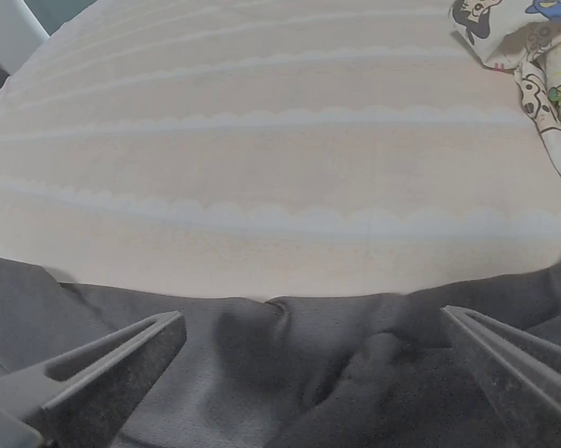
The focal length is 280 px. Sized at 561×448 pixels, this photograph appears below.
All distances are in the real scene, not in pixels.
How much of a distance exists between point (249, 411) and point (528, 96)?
24.2 centimetres

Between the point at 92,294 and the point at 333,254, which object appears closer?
the point at 333,254

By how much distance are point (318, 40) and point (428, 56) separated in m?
0.102

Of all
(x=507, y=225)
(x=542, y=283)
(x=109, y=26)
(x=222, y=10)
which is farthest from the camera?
(x=109, y=26)

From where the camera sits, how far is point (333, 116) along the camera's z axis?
0.174m

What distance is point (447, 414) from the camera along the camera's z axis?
89 mm

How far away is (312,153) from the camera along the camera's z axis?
0.545 feet

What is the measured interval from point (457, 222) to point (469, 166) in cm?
3.8

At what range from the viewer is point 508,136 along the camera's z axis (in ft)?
0.433

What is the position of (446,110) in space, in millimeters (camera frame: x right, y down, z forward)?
(109, -72, 152)

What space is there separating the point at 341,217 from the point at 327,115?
0.254ft

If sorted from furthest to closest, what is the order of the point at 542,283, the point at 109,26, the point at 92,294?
the point at 109,26
the point at 92,294
the point at 542,283

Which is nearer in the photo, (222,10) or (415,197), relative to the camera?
(415,197)

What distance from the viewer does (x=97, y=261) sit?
0.581ft

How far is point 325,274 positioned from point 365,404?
6.1cm

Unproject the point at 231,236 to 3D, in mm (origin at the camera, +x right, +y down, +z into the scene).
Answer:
(-28, 7, 157)

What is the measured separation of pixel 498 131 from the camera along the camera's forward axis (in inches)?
5.33

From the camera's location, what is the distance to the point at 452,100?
0.505ft

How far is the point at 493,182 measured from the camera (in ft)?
0.412

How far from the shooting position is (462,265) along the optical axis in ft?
0.379

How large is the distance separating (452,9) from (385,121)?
0.121m

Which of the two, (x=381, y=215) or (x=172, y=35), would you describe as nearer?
(x=381, y=215)

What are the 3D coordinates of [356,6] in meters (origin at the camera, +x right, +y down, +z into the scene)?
(0.081, -0.236, 0.235)
